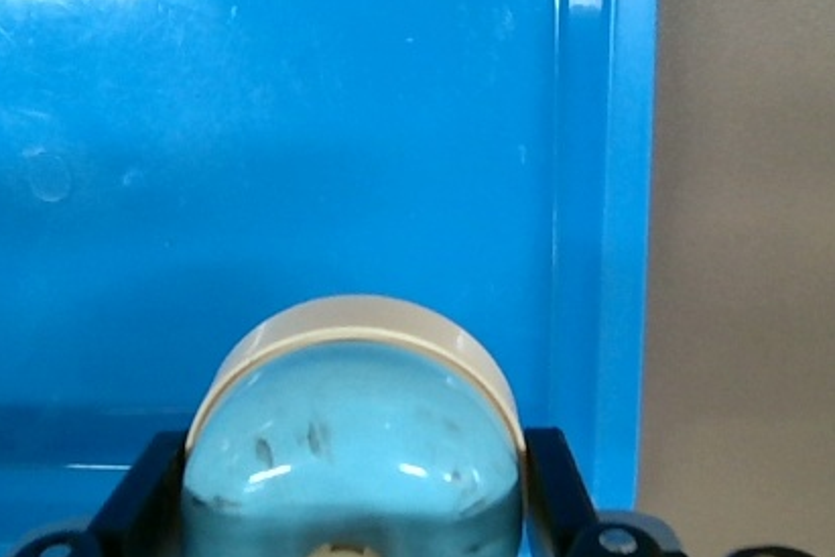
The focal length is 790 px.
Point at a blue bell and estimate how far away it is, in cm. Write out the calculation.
Position in the image: (344, 425)
Opposite edges: (183, 476), (527, 476)
Size in pixels = 527 - 183 = 344 px
Actual size ~ 5.7 cm
Depth = focal length * actual size / size in pixels = 790 * 5.7 / 344 = 13.1 cm
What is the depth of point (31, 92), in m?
0.262
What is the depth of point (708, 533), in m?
0.283
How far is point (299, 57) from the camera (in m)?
0.255
